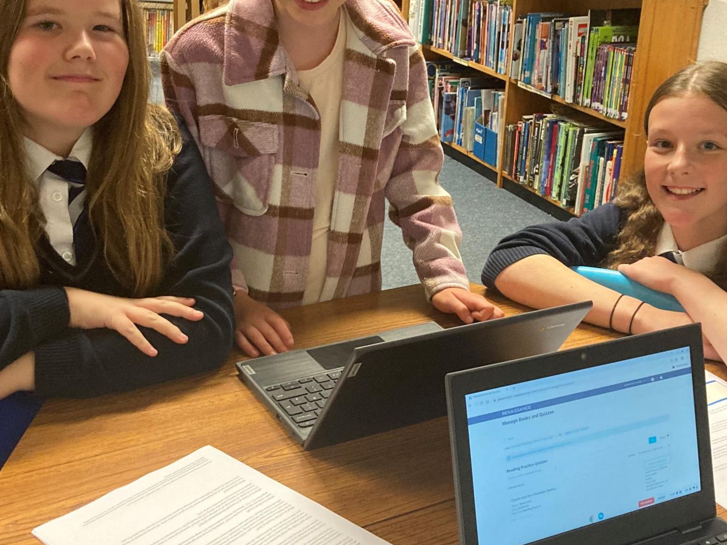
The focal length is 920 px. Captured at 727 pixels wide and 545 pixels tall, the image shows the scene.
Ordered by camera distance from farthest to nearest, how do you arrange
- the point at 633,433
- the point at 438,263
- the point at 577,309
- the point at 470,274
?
the point at 470,274 → the point at 438,263 → the point at 577,309 → the point at 633,433

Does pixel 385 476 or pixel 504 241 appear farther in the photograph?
pixel 504 241

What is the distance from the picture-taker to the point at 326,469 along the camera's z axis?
3.47ft

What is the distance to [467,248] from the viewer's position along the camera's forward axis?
3.59 m

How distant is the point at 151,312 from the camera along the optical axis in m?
1.20

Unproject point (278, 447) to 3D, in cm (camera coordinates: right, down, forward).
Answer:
(-10, 20, 110)

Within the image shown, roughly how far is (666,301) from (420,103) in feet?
1.74

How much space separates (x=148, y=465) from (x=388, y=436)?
11.1 inches

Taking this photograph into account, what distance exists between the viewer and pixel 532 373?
2.76 ft

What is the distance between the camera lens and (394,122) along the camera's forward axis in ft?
5.07

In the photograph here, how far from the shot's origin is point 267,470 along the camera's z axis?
1053 millimetres

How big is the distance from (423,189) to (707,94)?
0.49m

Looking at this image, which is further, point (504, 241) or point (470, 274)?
point (470, 274)

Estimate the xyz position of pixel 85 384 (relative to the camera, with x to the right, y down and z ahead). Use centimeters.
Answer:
(-34, 14, 116)

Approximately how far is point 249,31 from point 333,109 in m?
0.19

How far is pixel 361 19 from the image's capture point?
149 cm

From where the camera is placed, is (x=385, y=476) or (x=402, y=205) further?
(x=402, y=205)

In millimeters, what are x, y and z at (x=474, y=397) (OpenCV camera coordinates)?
(99, 111, 818)

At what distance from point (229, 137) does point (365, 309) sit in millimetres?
349

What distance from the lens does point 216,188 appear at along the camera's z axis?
59.9 inches

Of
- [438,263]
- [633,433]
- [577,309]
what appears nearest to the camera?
[633,433]

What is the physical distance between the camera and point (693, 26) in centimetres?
321

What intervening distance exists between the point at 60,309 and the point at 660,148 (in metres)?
0.93
